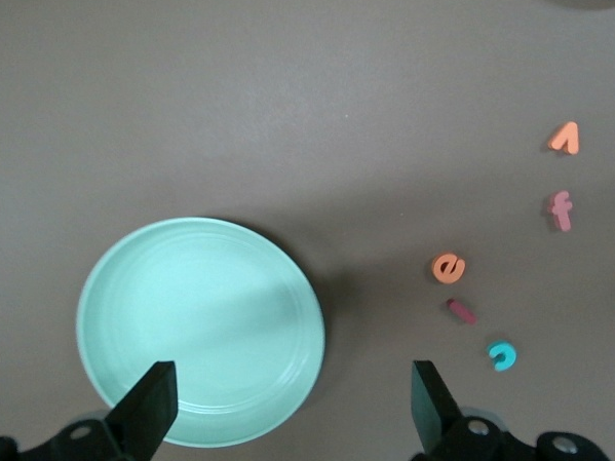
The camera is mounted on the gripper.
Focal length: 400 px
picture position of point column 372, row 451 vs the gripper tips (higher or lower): lower
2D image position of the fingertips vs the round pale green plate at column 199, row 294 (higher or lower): lower
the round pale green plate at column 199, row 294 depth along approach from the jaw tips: 16.7 cm
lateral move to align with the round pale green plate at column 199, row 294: 9.1 cm left
